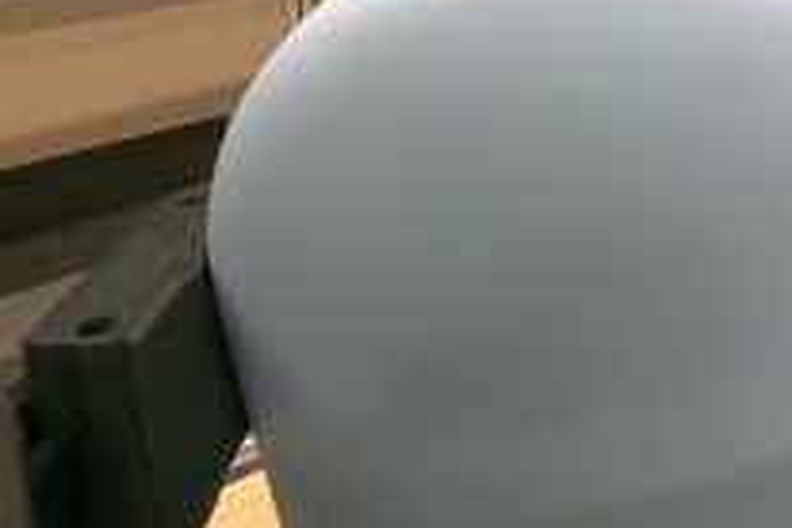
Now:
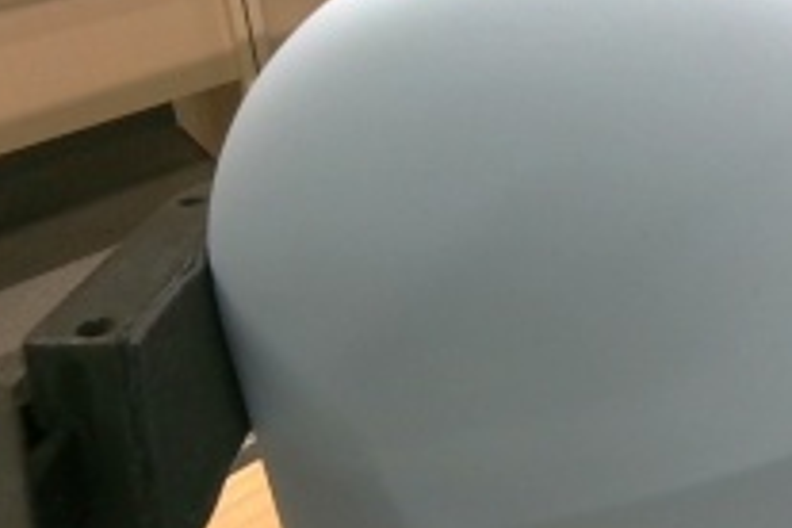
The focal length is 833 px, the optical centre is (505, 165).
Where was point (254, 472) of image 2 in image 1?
hidden
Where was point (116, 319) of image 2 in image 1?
on the gripper
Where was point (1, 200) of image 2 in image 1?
[58, 196]
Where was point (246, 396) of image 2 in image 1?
on the gripper
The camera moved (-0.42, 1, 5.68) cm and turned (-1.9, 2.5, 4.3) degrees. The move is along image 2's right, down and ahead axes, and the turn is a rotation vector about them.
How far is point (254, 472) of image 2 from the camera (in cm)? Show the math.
Match in image 1: hidden, so can't triangulate
Depth by eye ≈ 41.6 cm
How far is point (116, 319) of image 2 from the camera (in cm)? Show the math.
Match in image 1: it moves with the camera, so can't triangulate
Depth by eye ≈ 7.0 cm
